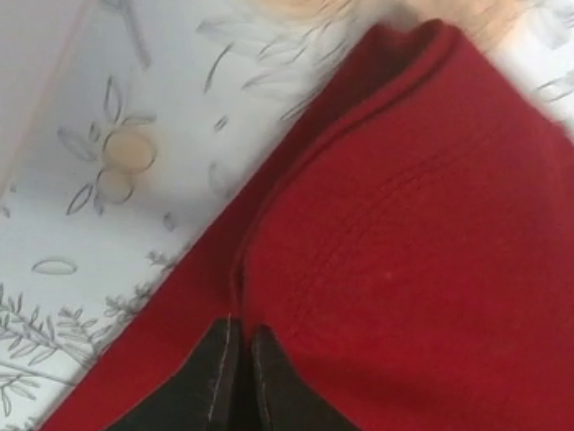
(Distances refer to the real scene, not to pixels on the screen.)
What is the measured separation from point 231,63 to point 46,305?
0.274 feet

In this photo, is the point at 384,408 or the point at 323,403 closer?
the point at 323,403

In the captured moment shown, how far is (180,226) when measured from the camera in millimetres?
171

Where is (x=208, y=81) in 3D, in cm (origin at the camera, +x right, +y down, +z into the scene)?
(-1.9, -3.2, 15.7)

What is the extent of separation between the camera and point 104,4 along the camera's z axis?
14.6 centimetres

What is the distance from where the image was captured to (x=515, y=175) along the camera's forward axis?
0.18 metres

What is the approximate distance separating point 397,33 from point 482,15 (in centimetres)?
2.1

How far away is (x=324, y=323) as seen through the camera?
18.8 centimetres

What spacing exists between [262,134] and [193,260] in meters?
0.04

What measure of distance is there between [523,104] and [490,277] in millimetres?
51

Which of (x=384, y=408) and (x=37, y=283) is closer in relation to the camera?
(x=37, y=283)

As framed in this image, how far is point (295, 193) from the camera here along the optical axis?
17.1 centimetres

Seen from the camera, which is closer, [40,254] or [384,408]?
[40,254]

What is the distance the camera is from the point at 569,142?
0.582 ft

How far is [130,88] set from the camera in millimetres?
155

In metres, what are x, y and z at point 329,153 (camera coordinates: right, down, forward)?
(0.011, -0.016, 0.168)

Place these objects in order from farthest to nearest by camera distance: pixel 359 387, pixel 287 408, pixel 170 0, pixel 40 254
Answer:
pixel 359 387
pixel 40 254
pixel 170 0
pixel 287 408

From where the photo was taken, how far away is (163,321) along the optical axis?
183mm

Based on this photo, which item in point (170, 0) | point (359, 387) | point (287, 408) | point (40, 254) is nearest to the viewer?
point (287, 408)

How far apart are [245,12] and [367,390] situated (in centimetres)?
11.8

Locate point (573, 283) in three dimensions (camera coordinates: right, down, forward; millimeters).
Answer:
(85, 20, 195)

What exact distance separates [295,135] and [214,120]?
2.1 centimetres

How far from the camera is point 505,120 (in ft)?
0.56
